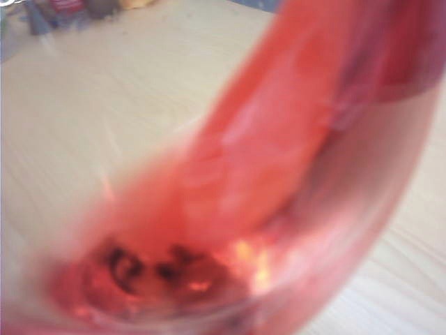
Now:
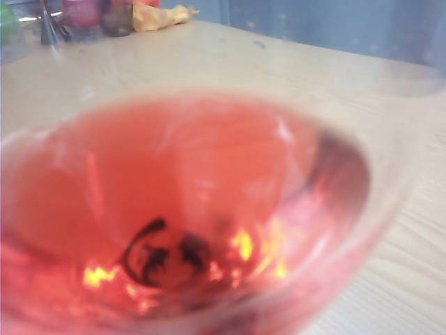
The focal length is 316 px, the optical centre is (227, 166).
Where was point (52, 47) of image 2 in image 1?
[43, 38]
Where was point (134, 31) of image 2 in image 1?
[122, 9]
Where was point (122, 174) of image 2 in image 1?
[133, 196]
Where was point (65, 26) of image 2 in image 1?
[52, 12]
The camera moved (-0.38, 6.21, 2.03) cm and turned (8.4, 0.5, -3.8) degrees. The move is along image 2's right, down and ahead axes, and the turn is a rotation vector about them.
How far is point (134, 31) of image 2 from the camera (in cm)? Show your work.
Same point in image 1: (122, 9)
Lens distortion: small
Corrected for the turn = (122, 9) rotated by (-8.4, -0.5, 3.8) degrees = (134, 57)
Parallax in y = 57 - 31 = 26 px
Pixels from centre = 57 - 166 = -109 px
Depth = (focal length * move down - pixels from centre * move ahead) / parallax = (316 * 6.21 - (-109) * 2.03) / 26 = (1962.36 - (-221.27)) / 26 = 2183.63 / 26 = 84.0 cm
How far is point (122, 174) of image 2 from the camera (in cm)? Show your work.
Same point in image 1: (133, 196)
Lens distortion: small
Corrected for the turn = (133, 196) rotated by (-8.4, -0.5, 3.8) degrees = (124, 237)
Parallax in y = 237 - 174 = 63 px
Pixels from centre = 237 - 166 = 71 px
Depth = (focal length * move down - pixels from centre * move ahead) / parallax = (316 * 6.21 - 71 * 2.03) / 63 = (1962.36 - 144.13) / 63 = 1818.23 / 63 = 28.9 cm
